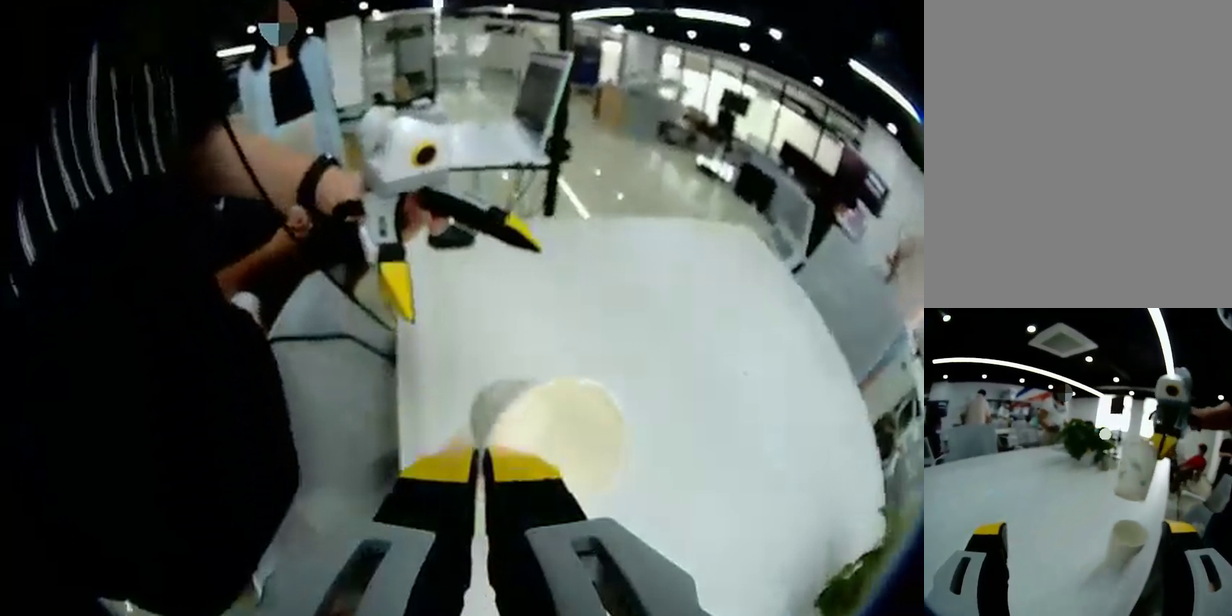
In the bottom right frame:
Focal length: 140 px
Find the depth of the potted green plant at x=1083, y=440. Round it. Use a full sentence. The potted green plant at x=1083, y=440 lies at roughly 80 centimeters from the camera.
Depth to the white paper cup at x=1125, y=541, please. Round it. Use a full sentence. The camera depth at the white paper cup at x=1125, y=541 is 20 centimeters.
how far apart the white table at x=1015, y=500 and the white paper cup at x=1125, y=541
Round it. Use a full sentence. The real-world distance between the white table at x=1015, y=500 and the white paper cup at x=1125, y=541 is approximately 40 centimeters.
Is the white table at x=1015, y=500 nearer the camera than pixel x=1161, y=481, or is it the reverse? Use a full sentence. Measured from the camera, the closer of the white table at x=1015, y=500 and pixel x=1161, y=481 is the white table at x=1015, y=500.
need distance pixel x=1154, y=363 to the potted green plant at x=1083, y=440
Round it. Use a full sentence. The distance separating pixel x=1154, y=363 and the potted green plant at x=1083, y=440 is roughly 340 centimeters.
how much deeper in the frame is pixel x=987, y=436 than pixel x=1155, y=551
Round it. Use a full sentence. Pixel x=987, y=436 is farther from the camera than pixel x=1155, y=551 by 68 centimeters.
